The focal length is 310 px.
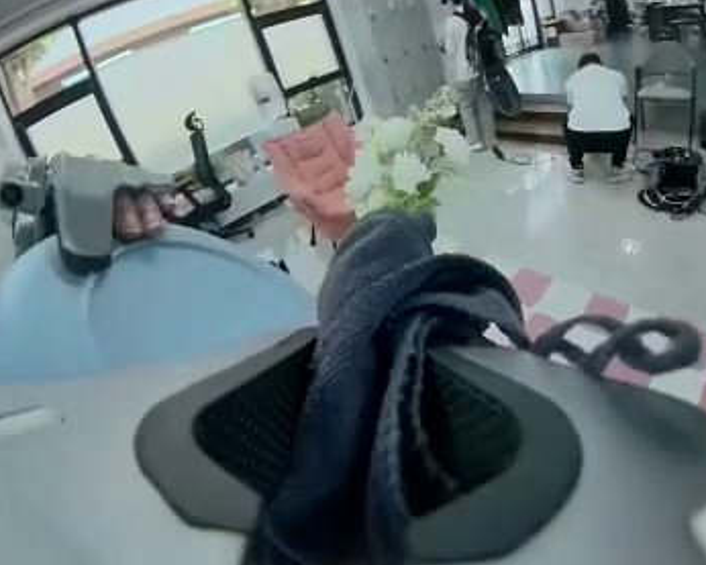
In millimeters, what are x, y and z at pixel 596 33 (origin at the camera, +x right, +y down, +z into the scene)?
(4793, -4347, 3587)

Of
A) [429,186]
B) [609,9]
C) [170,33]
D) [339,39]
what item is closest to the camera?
[429,186]

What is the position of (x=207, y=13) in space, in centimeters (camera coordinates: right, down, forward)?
(-157.4, -260.6, 217.2)

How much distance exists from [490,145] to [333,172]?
165.8 cm

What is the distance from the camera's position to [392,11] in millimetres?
2306

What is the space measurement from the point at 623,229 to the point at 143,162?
3.997 meters

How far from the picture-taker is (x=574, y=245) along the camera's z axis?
59.28 inches

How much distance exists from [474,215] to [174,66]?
124.23 inches

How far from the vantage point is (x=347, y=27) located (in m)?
2.612

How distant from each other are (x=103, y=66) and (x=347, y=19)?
2.671 meters

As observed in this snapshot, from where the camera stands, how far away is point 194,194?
95.12 inches

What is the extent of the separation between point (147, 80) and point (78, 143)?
0.956m

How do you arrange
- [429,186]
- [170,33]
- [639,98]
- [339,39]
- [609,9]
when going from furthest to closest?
[609,9] → [339,39] → [170,33] → [639,98] → [429,186]

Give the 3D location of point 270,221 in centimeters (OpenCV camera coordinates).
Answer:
(-85.6, -60.1, 309.3)

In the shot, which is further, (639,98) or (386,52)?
(386,52)

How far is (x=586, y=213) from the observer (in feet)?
5.266

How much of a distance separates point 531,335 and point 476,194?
6.538ft

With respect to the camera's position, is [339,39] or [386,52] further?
[339,39]

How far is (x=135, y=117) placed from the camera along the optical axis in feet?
7.881

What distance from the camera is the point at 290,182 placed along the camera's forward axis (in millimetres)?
1913

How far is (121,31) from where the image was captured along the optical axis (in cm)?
191.0

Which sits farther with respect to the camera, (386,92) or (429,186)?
(386,92)

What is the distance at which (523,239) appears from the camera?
66.84 inches
